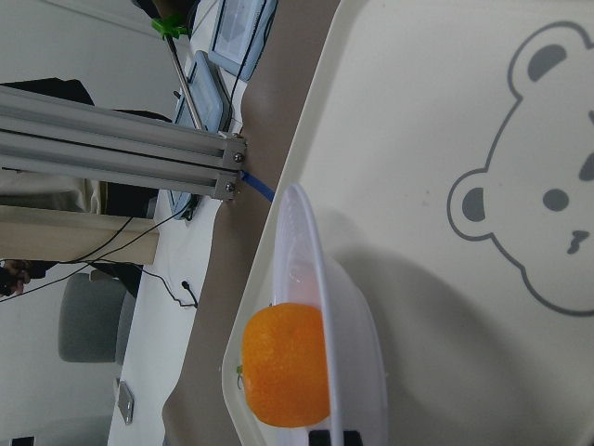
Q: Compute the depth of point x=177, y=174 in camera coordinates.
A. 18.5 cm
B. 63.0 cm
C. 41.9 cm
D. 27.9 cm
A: C
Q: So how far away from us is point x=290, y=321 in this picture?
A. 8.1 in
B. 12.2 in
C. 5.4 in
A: A
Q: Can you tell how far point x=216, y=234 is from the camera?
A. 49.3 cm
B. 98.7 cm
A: A
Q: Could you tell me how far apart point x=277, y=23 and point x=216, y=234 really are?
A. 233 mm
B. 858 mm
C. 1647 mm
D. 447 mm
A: A
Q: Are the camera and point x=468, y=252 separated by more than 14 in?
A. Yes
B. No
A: B
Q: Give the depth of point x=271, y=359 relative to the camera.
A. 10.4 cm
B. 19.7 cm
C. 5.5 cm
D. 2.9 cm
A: B
